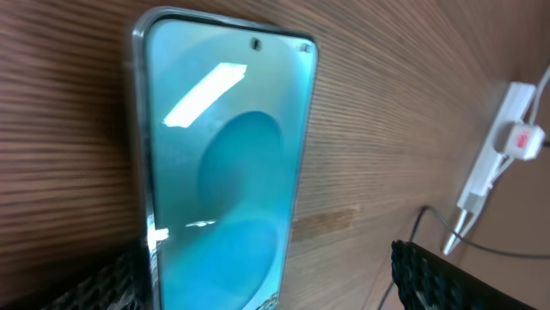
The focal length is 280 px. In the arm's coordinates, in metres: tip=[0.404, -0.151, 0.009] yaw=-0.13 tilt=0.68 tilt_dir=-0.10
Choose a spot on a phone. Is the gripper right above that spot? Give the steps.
Phone: pixel (222, 69)
Spot straight below the gripper: (239, 223)
Gap right in the picture ≈ -0.004 m
Gap up in the picture ≈ 0.058 m
Picture right, in the arm's axes = (cos(yaw), sin(yaw)) = (cos(-0.13), sin(-0.13)) = (0.992, -0.130)
Picture up, in the arm's axes = (-sin(yaw), cos(yaw)) = (0.130, 0.992)
Move = gap right × picture right + gap up × picture up = -0.004 × (0.992, -0.130) + 0.058 × (0.130, 0.992) = (0.004, 0.058) m
Goal = tip + move = (0.404, -0.151) + (0.004, 0.058) = (0.408, -0.093) m
Length of the move = √(0.004² + 0.058²) = 0.058 m
Lined up (within 0.02 m)? 0.058 ≥ 0.02, so no
